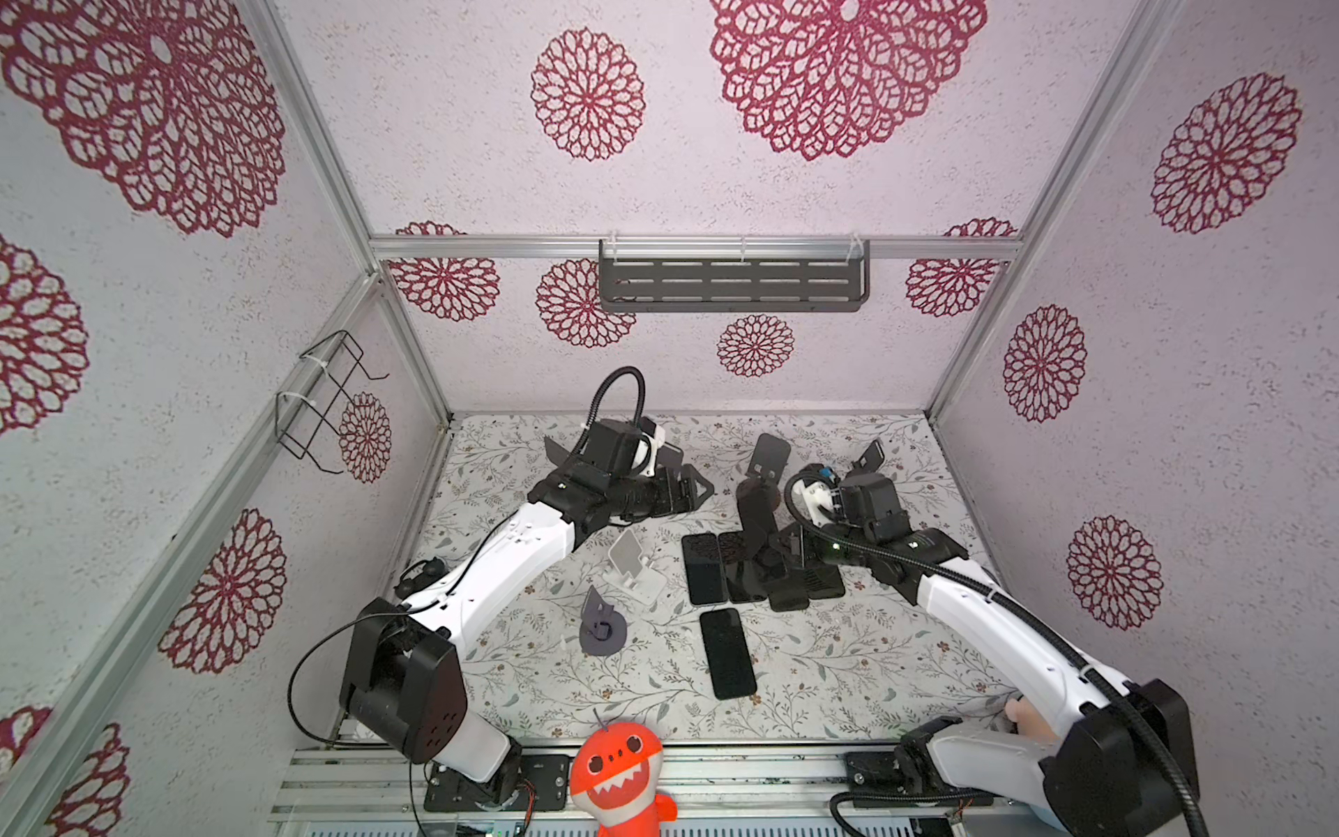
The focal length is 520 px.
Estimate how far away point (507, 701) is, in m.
0.829
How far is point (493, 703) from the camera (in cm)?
82.7
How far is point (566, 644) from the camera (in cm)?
88.8
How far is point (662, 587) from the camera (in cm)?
95.1
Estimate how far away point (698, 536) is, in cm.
102.9
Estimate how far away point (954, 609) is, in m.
0.533
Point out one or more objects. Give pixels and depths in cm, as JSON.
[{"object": "front left phone", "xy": [706, 577], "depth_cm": 95.8}, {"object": "black stand", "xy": [874, 455], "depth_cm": 103.5}, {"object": "grey round stand front", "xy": [603, 629], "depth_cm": 84.9}, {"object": "red shark plush toy", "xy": [616, 762], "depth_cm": 69.7}, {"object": "white phone stand", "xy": [634, 572], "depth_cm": 93.1}]
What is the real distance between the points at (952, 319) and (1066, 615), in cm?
60.6
